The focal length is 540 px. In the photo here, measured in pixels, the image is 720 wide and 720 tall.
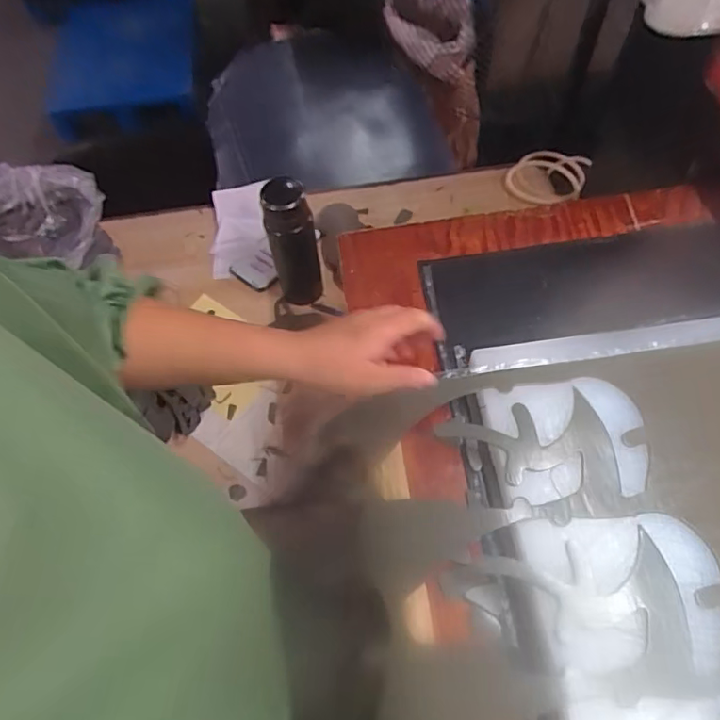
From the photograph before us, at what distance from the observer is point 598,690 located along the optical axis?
37.3cm

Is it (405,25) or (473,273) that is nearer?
(473,273)

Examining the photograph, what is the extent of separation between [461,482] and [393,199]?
2.358 feet

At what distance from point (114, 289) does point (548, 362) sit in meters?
0.385

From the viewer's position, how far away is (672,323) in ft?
1.716

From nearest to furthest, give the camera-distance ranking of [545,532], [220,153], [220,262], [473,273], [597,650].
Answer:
[597,650], [545,532], [473,273], [220,262], [220,153]

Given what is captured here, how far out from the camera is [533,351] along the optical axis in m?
0.513

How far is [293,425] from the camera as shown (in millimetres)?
801

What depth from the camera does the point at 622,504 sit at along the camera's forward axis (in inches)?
17.25

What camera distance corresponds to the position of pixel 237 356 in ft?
1.445

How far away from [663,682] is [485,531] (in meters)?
0.152

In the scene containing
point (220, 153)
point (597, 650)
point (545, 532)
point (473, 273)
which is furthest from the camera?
point (220, 153)

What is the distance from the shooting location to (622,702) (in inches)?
14.52

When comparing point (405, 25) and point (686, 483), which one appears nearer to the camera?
point (686, 483)

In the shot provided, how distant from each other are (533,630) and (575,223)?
1.496 ft

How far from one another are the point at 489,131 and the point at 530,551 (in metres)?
1.147

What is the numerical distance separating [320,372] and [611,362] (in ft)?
0.893

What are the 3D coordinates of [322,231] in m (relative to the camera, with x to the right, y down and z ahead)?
(-0.069, -0.237, 0.990)

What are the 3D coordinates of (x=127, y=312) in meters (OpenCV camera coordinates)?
(-0.184, -0.038, 0.425)

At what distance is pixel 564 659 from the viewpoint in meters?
0.386

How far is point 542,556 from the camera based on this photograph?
1.389 ft

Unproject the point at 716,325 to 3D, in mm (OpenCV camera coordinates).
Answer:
(346, -33, 521)

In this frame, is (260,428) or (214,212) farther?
(214,212)
